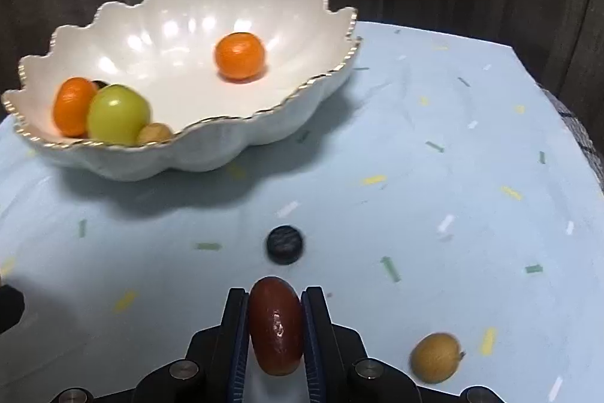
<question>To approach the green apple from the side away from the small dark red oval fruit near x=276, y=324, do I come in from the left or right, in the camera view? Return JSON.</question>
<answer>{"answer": "left"}</answer>
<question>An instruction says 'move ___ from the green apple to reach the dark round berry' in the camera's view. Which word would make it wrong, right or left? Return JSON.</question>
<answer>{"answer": "left"}</answer>
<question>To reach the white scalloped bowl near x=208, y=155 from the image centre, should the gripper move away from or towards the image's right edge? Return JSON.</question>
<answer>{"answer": "away from"}</answer>
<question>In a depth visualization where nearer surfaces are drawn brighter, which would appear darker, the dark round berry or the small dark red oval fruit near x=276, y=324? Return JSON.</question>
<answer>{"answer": "the dark round berry"}</answer>
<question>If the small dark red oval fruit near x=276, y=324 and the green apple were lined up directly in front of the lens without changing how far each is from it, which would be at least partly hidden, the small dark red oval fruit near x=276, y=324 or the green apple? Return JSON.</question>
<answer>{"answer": "the green apple"}</answer>
